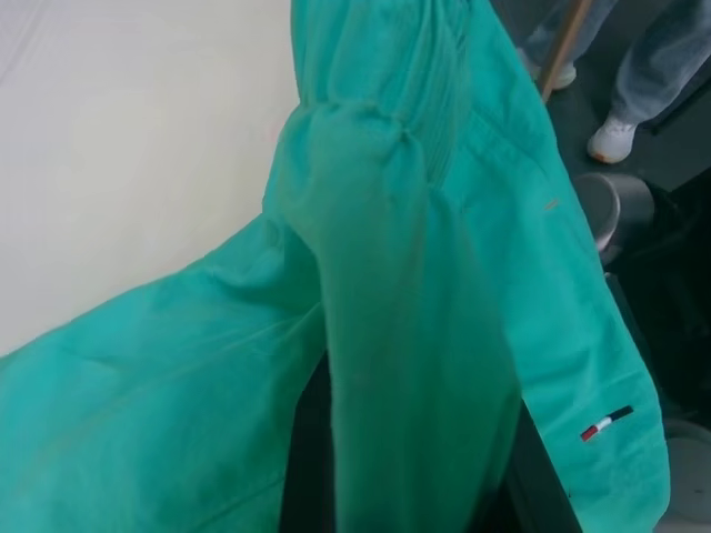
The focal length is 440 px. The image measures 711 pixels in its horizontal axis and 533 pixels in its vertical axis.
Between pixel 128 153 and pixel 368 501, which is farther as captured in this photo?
pixel 128 153

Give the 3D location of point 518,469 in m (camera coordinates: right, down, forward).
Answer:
(0.024, 0.030, 0.064)

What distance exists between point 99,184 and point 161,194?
43 millimetres

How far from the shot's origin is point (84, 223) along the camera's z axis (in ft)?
0.87

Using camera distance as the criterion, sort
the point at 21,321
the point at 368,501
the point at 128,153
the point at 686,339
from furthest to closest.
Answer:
the point at 686,339, the point at 128,153, the point at 21,321, the point at 368,501

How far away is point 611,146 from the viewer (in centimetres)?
119.2

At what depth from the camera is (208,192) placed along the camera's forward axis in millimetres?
272

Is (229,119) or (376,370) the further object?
(229,119)

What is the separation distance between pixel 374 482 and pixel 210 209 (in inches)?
8.98

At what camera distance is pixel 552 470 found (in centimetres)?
6.4

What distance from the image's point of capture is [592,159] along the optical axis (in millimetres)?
1229

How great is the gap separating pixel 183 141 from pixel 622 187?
1.185 feet

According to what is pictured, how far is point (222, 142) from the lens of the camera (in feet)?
0.95

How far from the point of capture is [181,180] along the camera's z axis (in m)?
0.28

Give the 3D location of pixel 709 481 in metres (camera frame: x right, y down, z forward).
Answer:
(0.255, 0.154, 0.312)

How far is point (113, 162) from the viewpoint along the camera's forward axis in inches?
11.25

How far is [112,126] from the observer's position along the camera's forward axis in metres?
0.30

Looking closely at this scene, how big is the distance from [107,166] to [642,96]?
1249 millimetres

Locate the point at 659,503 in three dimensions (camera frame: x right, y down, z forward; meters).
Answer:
(0.078, 0.061, 0.111)

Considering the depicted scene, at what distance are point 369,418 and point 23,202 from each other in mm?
298

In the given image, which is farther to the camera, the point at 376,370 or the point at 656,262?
the point at 656,262

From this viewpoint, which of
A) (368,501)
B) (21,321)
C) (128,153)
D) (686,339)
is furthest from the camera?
(686,339)

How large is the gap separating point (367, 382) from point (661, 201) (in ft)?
1.42
